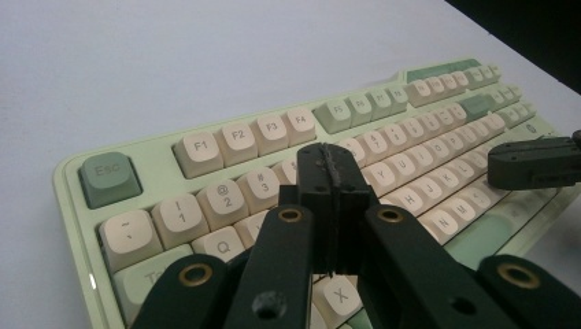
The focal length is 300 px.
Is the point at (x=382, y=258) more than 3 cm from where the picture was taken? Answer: yes
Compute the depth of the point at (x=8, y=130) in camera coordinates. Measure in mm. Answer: 155 mm.
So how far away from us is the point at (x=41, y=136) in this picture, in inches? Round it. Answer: Around 6 in.
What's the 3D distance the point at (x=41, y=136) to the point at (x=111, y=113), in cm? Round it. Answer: 4 cm or so.
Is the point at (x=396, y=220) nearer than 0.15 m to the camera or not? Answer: yes
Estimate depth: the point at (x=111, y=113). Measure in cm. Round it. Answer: Maybe 18 cm.
